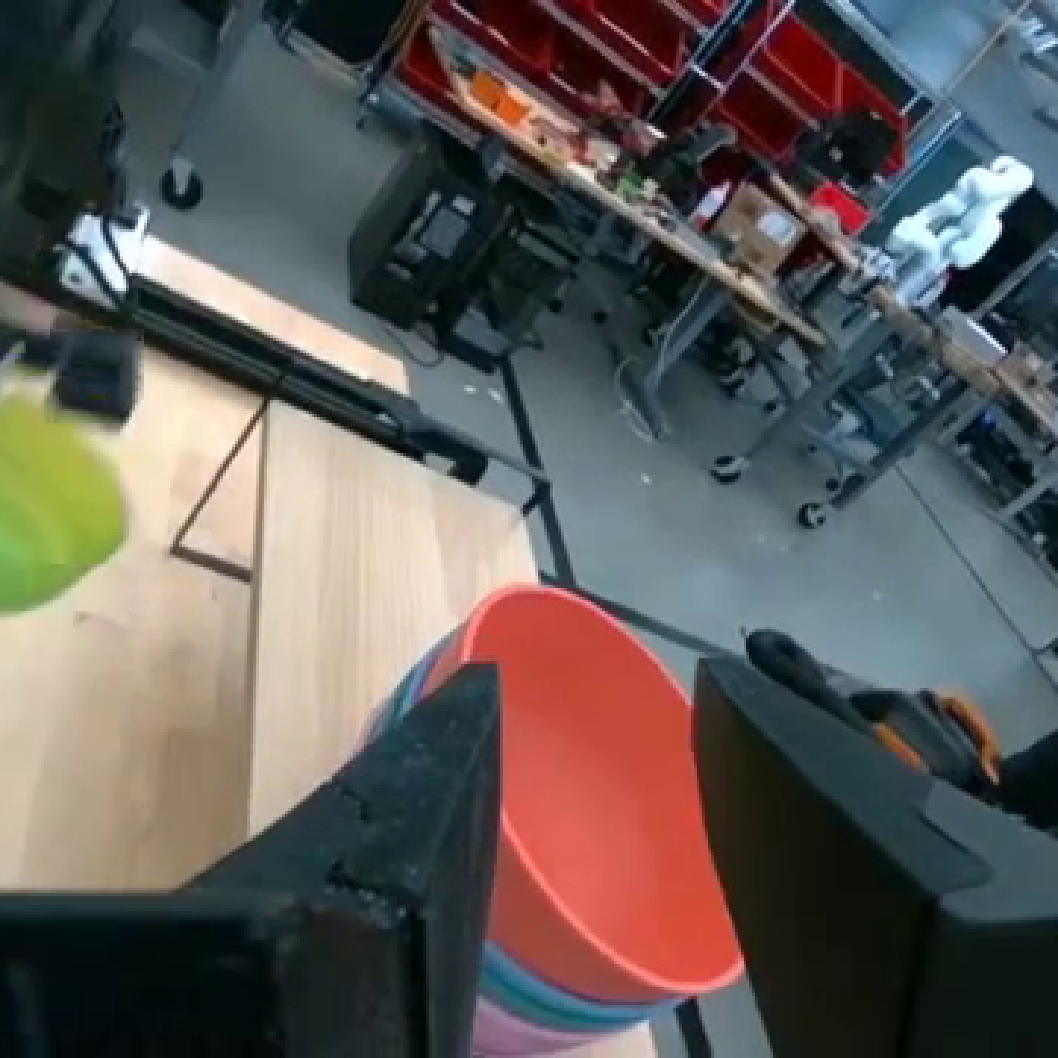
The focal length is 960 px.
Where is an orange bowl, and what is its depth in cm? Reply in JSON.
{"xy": [598, 747], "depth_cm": 36.5}
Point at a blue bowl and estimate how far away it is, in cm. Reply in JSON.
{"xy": [512, 985], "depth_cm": 28.1}
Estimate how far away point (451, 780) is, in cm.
7.5
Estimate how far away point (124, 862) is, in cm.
49.0
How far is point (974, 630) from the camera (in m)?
4.578
